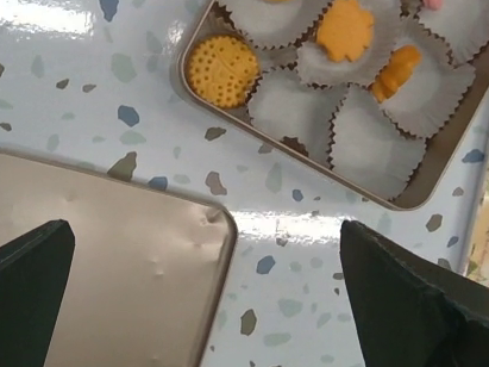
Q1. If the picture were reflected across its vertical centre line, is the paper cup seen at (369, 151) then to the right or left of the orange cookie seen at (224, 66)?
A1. left

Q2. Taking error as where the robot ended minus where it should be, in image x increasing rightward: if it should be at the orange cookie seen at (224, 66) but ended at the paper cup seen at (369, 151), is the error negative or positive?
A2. positive

